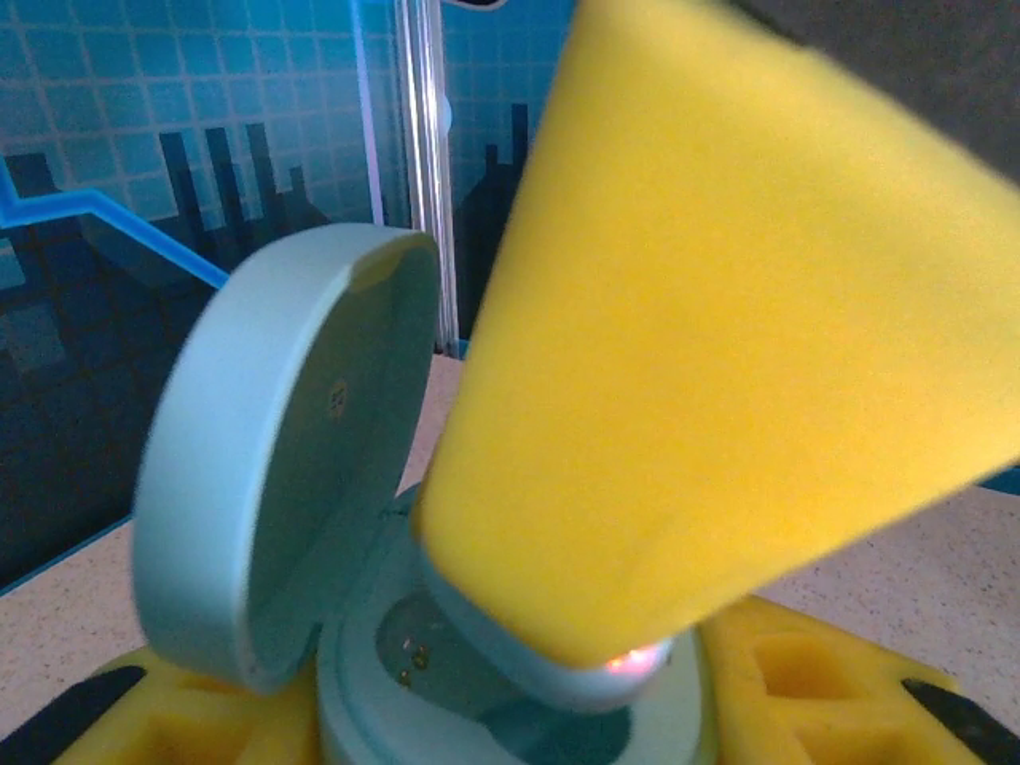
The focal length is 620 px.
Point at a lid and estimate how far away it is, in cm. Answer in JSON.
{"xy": [303, 338], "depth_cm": 4.0}
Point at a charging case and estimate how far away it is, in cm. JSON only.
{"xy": [239, 474], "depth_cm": 3.7}
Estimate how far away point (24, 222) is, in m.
0.439
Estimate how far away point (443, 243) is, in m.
0.799
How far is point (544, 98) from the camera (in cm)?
67.3
